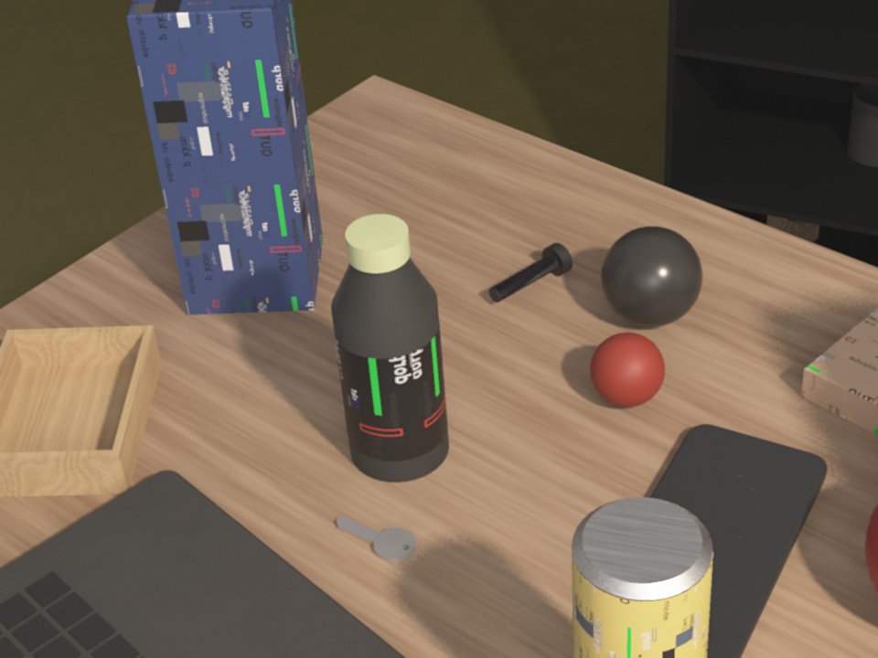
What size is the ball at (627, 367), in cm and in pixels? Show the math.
True size ~ 3.9 cm
Endpoints: (627, 333), (627, 407)
Apparent size = 407 - 333 = 74 px
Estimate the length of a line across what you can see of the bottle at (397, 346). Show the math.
True size ~ 5.1 cm
Endpoints: (336, 354), (440, 341)
Apparent size = sqrt((440 - 336)**2 + (354 - 341)**2) = 105 px
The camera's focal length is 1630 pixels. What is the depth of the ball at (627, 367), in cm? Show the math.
Distance from the camera = focal length * true size / apparent size = 1630 * 3.9 / 74 = 85.9 cm
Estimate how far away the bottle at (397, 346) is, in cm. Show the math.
Distance from the camera = focal length * true size / apparent size = 1630 * 5.1 / 105 = 79.2 cm
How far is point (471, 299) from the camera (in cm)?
95.5
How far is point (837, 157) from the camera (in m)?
2.09
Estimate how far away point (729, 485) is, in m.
0.81
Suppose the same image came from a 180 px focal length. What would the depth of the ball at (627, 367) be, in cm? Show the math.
Distance from the camera = focal length * true size / apparent size = 180 * 3.9 / 74 = 9.5 cm
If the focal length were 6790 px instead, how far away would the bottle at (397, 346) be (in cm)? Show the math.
Distance from the camera = focal length * true size / apparent size = 6790 * 5.1 / 105 = 329.8 cm
